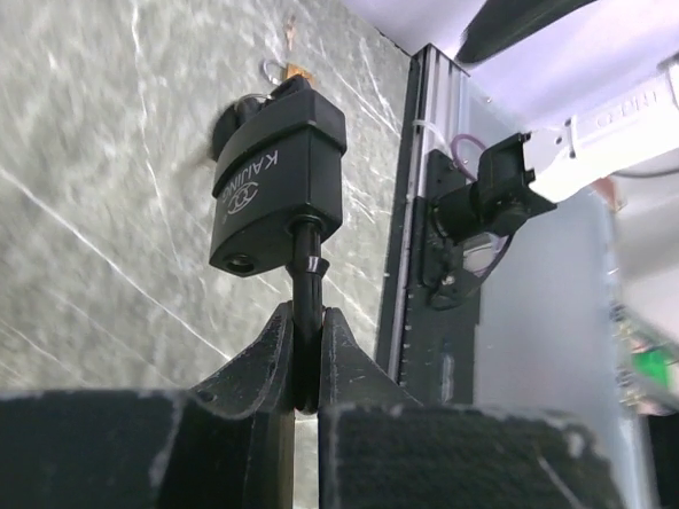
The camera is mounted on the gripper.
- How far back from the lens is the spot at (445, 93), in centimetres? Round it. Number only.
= 67
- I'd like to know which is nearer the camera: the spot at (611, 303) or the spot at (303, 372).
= spot at (303, 372)
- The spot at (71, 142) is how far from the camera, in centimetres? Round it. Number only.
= 34
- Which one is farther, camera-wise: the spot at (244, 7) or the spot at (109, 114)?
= spot at (244, 7)
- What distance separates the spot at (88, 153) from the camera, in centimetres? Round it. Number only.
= 34
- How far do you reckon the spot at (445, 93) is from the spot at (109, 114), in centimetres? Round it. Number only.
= 48
